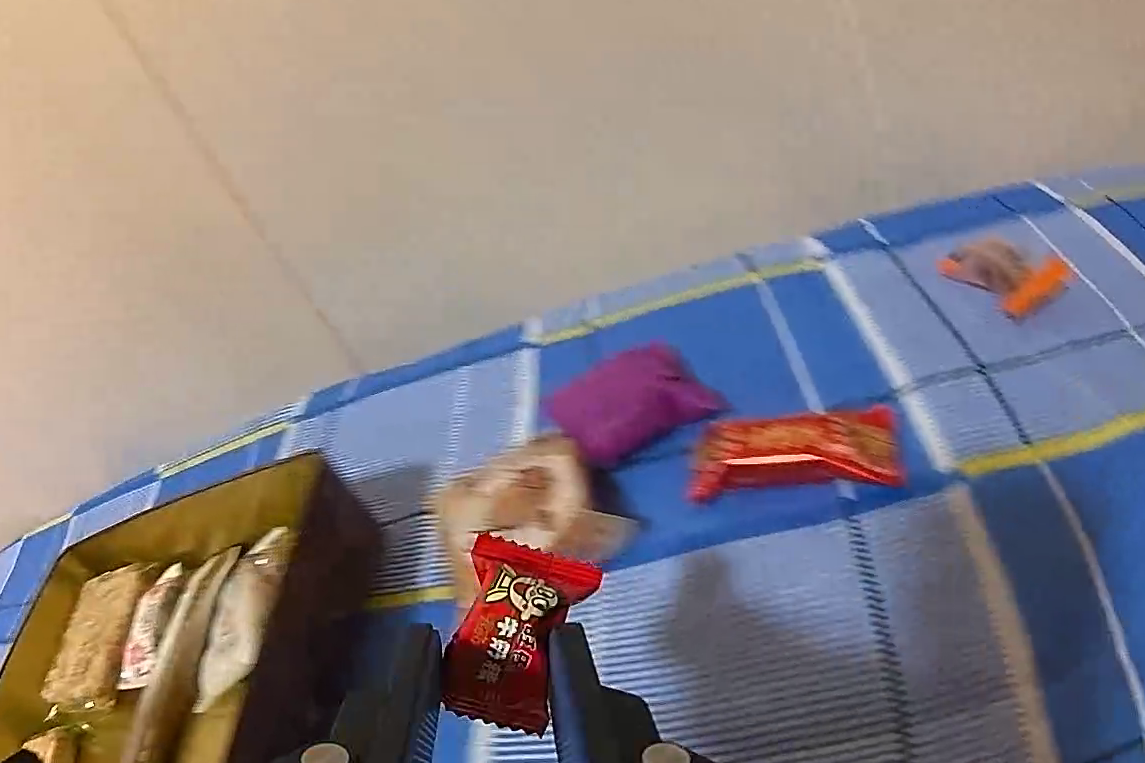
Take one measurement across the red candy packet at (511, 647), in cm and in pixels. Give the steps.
Actual span ≈ 3.8 cm
Edge pixels: (489, 723), (541, 550)
Span in the image = √((541 - 489)² + (723 - 550)²) = 181 px
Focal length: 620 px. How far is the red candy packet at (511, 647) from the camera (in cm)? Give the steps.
Distance = focal length · actual span / span in the image = 620 · 3.8 / 181 = 13.0 cm
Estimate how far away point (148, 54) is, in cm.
28.0
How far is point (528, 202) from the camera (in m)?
0.349
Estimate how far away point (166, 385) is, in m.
0.475
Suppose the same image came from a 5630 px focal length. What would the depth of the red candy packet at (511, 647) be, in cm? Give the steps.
Distance = focal length · actual span / span in the image = 5630 · 3.8 / 181 = 118.2 cm
